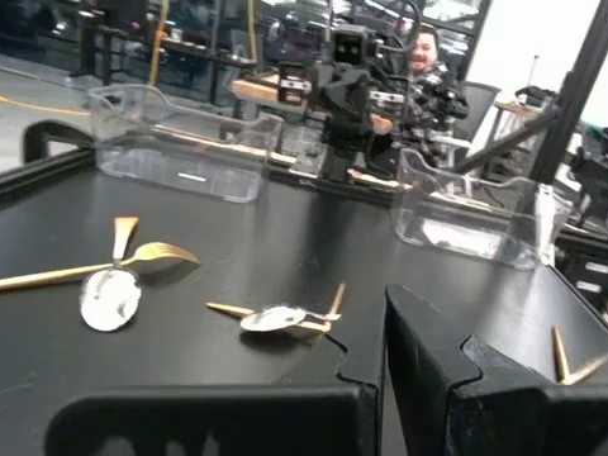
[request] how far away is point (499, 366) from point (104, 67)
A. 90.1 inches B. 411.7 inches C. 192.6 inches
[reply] C.
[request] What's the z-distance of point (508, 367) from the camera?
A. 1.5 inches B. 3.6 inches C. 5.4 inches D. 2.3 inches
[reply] D.
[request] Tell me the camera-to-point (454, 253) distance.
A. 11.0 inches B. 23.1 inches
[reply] B.
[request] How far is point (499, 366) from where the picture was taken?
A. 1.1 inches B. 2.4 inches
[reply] B.
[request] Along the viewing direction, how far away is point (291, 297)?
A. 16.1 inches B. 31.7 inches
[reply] A.
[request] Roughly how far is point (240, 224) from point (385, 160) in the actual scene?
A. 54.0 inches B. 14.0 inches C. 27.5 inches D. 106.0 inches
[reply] B.
